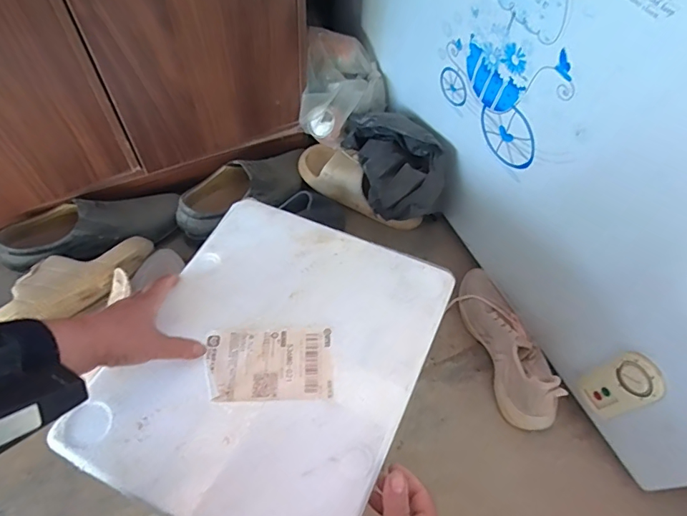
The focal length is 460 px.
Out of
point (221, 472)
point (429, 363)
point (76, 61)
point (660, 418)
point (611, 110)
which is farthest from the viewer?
point (429, 363)

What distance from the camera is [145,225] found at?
2.376 ft

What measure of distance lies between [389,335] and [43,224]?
23.05 inches

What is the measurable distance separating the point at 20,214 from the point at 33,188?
0.050 m

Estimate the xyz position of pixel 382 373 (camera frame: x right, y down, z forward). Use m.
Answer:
(0.037, 0.110, 0.434)

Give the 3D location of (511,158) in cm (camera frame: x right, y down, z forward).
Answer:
(22.0, -13.1, 59.5)

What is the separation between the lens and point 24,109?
0.586 m

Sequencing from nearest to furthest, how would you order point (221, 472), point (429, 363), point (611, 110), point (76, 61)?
point (221, 472), point (611, 110), point (76, 61), point (429, 363)

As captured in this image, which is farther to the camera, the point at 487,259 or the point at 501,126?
the point at 487,259

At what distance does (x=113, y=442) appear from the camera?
1.313 ft

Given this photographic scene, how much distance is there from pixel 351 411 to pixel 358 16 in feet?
2.351

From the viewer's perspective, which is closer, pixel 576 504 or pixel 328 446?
pixel 328 446

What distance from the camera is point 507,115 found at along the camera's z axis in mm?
571

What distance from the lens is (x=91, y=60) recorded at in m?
0.581

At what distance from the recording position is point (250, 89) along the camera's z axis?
0.711 meters

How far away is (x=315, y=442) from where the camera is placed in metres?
0.399

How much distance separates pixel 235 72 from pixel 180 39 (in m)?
0.096

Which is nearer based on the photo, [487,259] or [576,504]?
[576,504]

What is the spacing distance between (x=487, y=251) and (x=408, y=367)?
37.8 cm

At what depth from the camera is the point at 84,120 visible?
62.8 centimetres

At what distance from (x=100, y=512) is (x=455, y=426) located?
1.548ft

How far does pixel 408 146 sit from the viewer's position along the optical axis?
751 mm

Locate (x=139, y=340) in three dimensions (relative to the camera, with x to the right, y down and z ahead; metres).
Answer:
(-0.176, 0.071, 0.391)
